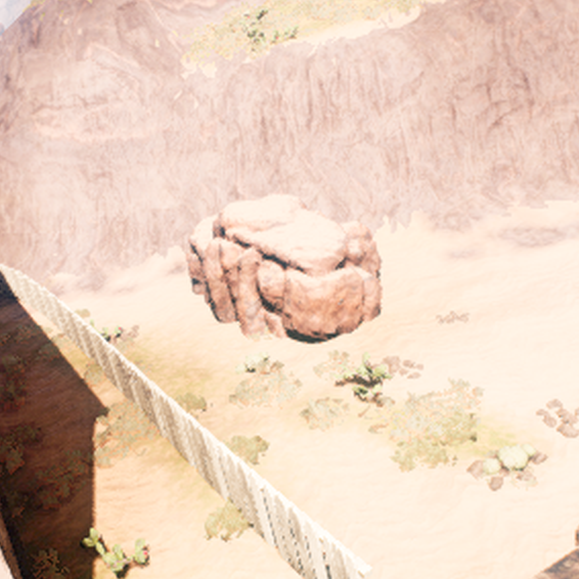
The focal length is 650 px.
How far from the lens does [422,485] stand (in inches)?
313

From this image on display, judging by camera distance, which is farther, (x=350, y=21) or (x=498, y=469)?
(x=350, y=21)

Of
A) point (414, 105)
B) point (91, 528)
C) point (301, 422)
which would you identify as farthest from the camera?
point (414, 105)

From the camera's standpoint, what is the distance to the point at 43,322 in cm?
1540

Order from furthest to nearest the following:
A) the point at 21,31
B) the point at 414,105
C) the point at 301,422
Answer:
the point at 21,31
the point at 414,105
the point at 301,422

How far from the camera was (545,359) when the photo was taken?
394 inches

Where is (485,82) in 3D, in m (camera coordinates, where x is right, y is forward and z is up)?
(4.46, 16.22, 4.84)

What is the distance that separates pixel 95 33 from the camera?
66.7 ft

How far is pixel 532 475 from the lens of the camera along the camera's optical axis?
7712 millimetres

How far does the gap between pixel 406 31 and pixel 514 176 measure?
452cm

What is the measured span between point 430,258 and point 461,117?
4088mm

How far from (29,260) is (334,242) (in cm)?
1118

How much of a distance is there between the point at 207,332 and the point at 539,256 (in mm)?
6554

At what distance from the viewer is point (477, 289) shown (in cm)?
1259

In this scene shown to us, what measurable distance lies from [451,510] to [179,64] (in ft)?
54.9

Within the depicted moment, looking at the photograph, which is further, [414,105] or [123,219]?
[123,219]

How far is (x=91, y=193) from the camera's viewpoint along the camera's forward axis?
62.9ft

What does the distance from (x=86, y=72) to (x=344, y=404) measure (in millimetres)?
14809

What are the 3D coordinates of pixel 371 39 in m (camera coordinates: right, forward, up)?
(1.94, 17.09, 6.30)

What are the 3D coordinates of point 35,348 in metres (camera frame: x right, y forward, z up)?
(-5.70, 13.95, -1.32)

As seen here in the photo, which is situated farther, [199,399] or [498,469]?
[199,399]

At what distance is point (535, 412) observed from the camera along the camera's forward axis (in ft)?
29.1

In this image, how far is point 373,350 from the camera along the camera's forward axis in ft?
36.6
